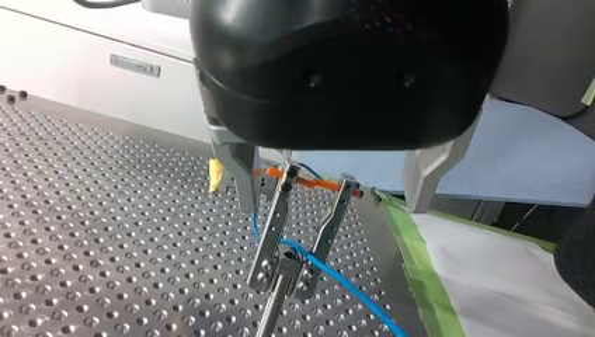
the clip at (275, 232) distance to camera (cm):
19
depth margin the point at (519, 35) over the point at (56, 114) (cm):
57
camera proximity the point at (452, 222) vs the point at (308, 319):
point at (308, 319)
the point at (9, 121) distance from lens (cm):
51
